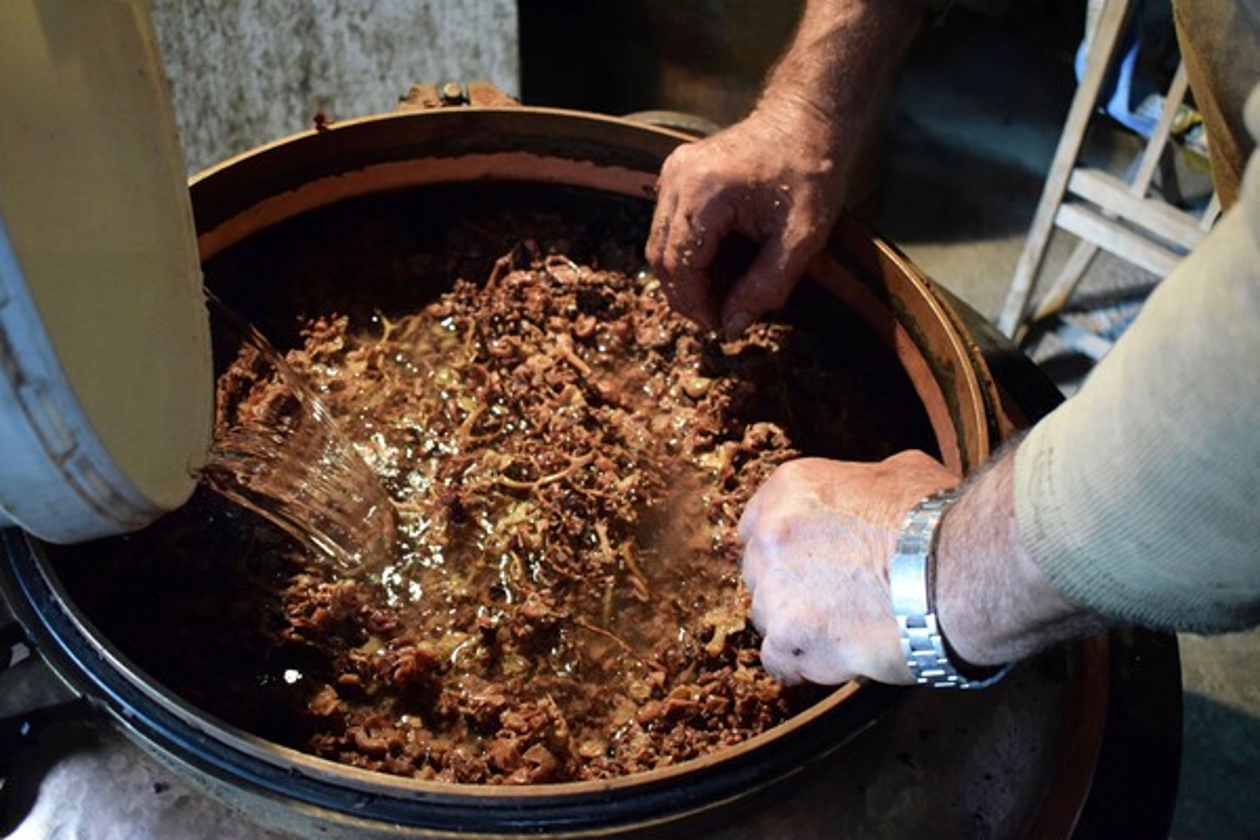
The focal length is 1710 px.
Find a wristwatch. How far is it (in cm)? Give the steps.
Location: (922, 601)
Edge pixels: (910, 509), (941, 687)
Apparent span = sqrt((941 - 910)**2 + (687 - 509)**2) = 181 px
Physical span ~ 6.7 cm
Depth = focal length * physical span / apparent span = 1710 * 6.7 / 181 = 63.3 cm
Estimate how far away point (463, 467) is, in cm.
81.0
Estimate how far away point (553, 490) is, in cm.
79.9
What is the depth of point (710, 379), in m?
0.859
